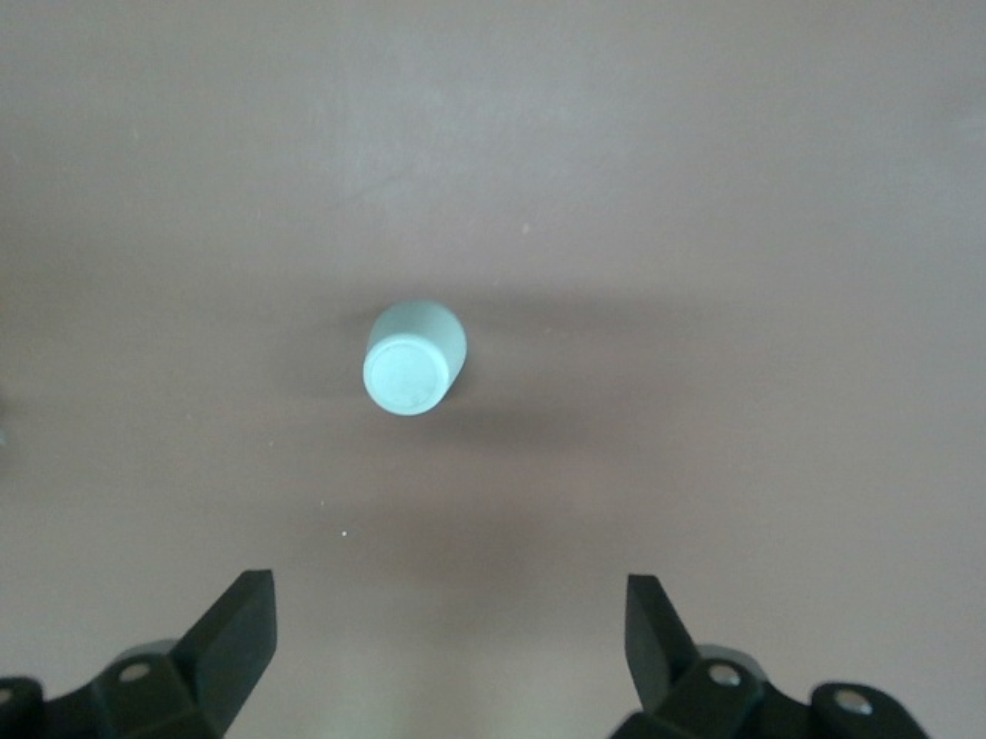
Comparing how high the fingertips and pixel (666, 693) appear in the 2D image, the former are higher.
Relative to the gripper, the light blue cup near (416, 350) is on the left.
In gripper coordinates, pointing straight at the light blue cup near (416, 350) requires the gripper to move up.
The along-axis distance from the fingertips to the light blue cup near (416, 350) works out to 22 centimetres.
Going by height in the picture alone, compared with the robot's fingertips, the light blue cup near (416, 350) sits higher.
